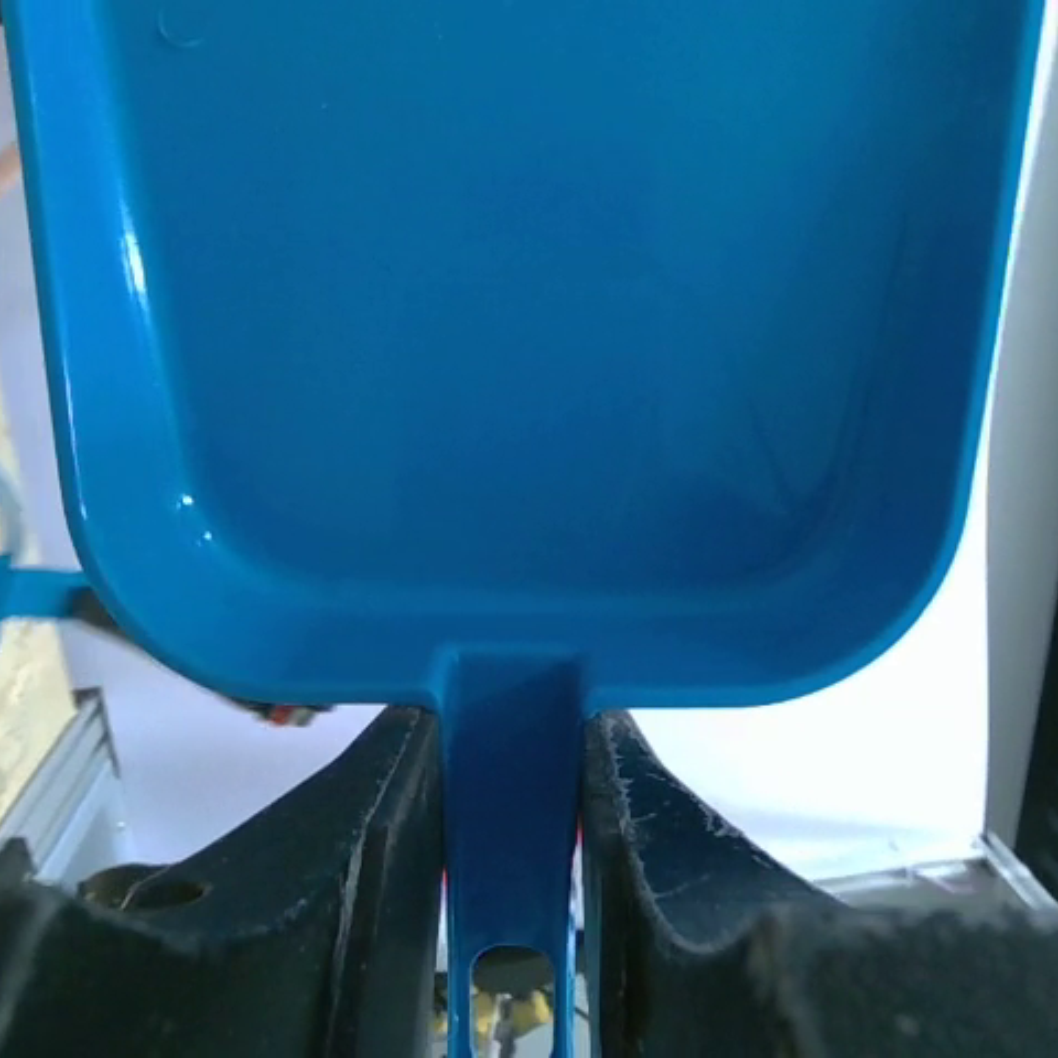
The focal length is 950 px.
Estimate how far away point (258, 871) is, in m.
0.074
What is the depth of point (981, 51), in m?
0.118
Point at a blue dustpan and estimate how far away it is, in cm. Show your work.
Pixel: (519, 276)
Edges: (71, 526), (959, 526)
Span in pixels = 959 - 71 = 888 px
True span ≈ 11.4 cm
Distance = focal length × true span / span in pixels = 950 × 11.4 / 888 = 12.2 cm
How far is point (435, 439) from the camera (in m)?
0.138
